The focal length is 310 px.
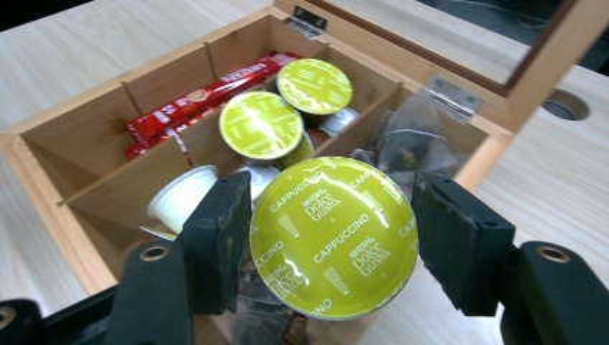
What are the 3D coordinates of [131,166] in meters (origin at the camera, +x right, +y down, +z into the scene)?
(-0.098, -0.003, 0.177)

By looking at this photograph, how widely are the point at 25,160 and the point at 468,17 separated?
1.946 m

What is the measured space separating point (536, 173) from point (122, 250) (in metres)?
0.334

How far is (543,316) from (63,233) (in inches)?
7.35

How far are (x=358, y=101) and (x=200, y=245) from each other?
21.3 centimetres

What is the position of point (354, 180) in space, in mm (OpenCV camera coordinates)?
(15, 2, 92)

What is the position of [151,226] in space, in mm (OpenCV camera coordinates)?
(-104, 37, 213)

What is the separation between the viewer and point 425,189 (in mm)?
87

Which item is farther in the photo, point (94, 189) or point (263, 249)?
point (94, 189)

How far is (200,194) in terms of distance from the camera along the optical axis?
0.192m

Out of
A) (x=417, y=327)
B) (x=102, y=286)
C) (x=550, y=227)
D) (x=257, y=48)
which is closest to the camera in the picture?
(x=102, y=286)

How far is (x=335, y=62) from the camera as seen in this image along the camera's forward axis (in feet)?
0.824

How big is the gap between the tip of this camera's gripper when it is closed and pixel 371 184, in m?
0.023

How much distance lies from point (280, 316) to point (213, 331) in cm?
5.0

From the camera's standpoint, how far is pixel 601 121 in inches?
12.20

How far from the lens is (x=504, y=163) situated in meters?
0.277

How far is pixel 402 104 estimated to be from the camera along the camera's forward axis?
0.733 feet

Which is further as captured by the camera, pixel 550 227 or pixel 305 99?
pixel 550 227

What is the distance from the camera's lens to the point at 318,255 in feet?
0.275

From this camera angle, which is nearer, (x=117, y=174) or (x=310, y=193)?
(x=310, y=193)

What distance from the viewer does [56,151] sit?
21.0 cm

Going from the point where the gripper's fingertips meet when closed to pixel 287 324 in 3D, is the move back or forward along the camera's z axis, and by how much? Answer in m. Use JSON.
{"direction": "forward", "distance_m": 0.053}

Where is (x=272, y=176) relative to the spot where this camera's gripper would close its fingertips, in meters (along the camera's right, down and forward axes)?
(-0.029, -0.004, 0.089)

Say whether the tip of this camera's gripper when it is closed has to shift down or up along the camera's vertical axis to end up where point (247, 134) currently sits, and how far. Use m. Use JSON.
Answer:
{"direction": "up", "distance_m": 0.030}

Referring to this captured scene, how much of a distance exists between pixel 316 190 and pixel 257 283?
0.103 metres

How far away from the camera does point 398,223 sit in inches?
3.46

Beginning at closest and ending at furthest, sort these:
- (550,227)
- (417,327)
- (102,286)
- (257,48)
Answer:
1. (102,286)
2. (417,327)
3. (550,227)
4. (257,48)
